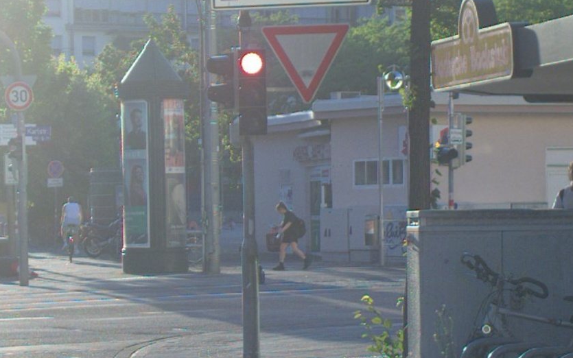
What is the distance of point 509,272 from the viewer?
15271 mm

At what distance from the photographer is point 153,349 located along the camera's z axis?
26846mm

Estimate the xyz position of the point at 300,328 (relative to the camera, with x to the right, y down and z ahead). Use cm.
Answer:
(18, 193, 3057)

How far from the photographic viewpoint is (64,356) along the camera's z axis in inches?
1007

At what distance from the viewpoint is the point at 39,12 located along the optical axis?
5746 centimetres

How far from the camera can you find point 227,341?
27.8 metres

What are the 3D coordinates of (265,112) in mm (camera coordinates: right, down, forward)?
(-701, -2185, 78251)

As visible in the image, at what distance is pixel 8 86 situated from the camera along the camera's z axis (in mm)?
59905

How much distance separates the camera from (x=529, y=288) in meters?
15.4

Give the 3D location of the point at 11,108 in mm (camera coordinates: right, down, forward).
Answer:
(-6972, -1779, 59373)

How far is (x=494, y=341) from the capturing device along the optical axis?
14943 millimetres

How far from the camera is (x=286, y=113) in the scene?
69.1 meters

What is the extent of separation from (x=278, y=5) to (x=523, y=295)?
736 cm
